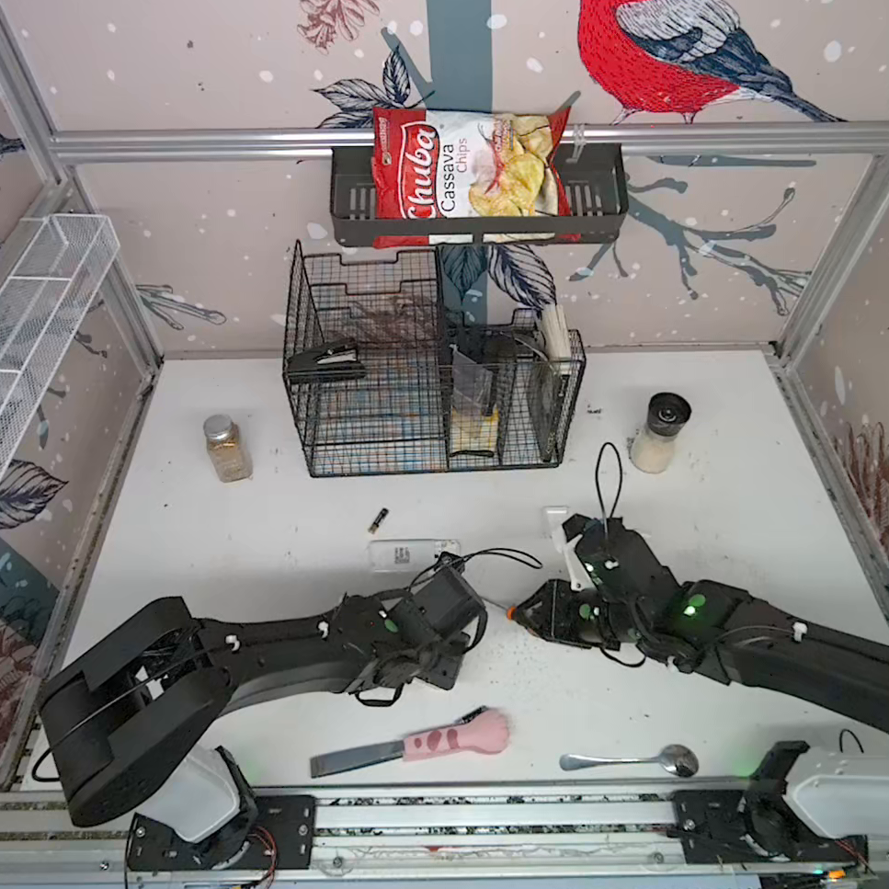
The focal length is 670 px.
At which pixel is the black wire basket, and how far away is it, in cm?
(368, 370), 89.5 cm
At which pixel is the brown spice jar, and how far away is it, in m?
(224, 440), 0.992 m
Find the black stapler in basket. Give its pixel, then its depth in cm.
(323, 364), 91.1 cm
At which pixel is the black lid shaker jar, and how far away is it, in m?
(655, 449), 1.037 m
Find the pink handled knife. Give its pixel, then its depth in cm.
(483, 730), 80.1 cm
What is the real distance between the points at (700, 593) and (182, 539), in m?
0.727
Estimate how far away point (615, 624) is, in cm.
68.9
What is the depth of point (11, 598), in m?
0.887
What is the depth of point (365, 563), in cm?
95.2
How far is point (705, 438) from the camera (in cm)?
110.8
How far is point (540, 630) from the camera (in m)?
0.762
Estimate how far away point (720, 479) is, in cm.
106.1
